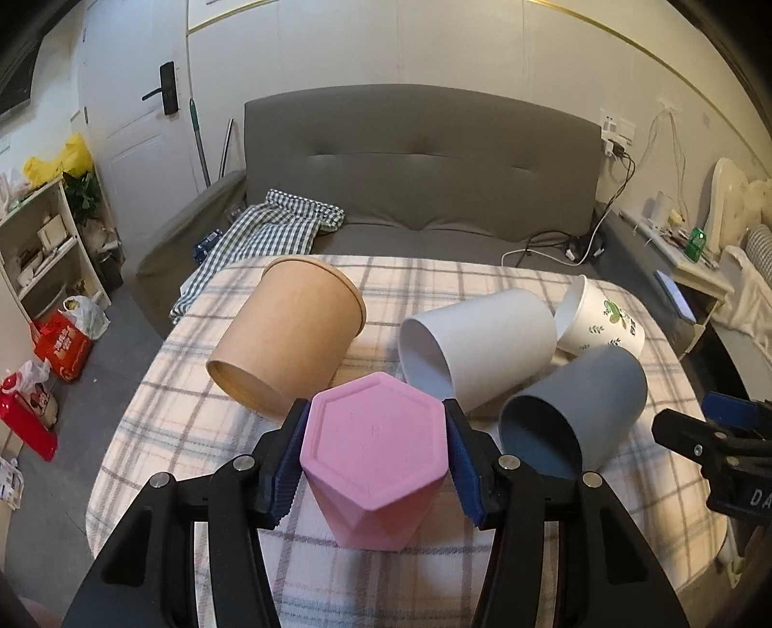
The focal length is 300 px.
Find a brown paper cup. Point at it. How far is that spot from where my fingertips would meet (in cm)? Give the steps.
Where the fingertips would meet: pixel (373, 407), depth ≈ 13.1 cm
Brown paper cup: pixel (282, 349), depth ≈ 15.6 cm
Forward = object depth - fingertip depth = 15.6 - 13.1 = 2.5 cm
Right of the fingertips ≈ -4.9 cm
Down from the fingertips ≈ -2.4 cm
Total distance = sqrt(forward^2 + right^2 + down^2) = sqrt(2.5^2 + (-4.9)^2 + (-2.4)^2) = 6.0 cm
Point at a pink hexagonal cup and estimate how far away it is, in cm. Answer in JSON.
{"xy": [374, 454], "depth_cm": 8.7}
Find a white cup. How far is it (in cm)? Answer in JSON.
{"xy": [588, 319], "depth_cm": 19.4}
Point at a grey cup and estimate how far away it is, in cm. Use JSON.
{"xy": [604, 408], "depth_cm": 12.2}
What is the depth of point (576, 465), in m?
0.146
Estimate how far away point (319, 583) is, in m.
0.118
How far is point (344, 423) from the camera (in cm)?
9.6
